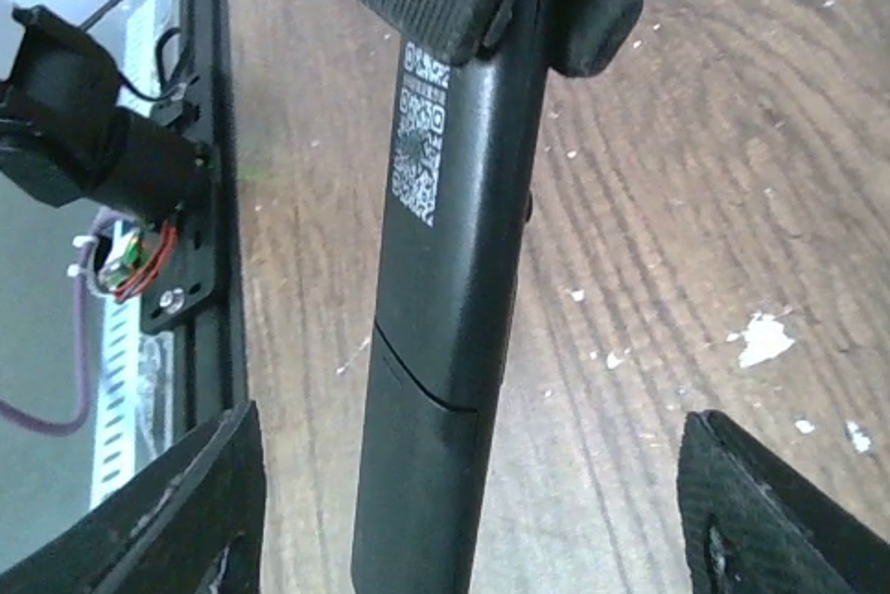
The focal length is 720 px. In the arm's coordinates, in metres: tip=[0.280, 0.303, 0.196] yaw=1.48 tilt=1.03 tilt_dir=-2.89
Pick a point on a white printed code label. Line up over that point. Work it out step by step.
White printed code label: at (424, 76)
Where the gripper would land: (770, 536)
Gap right in the image ≈ -0.006 m
Gap up in the image ≈ 0.054 m
Image right, in the arm's axes = (cos(yaw), sin(yaw)) = (cos(1.48), sin(1.48)) = (0.091, 0.996)
Image up, in the arm's axes = (-sin(yaw), cos(yaw)) = (-0.996, 0.091)
Move = gap right * image right + gap up * image up = -0.006 * (0.091, 0.996) + 0.054 * (-0.996, 0.091) = (-0.054, -0.001) m
Goal = tip + move = (0.280, 0.303) + (-0.054, -0.001) = (0.226, 0.302) m
Length of the move = sqrt((-0.054)^2 + (-0.001)^2) = 0.054 m
Lined up to begin with (within 0.02 m)? 0.054 >= 0.02, so no
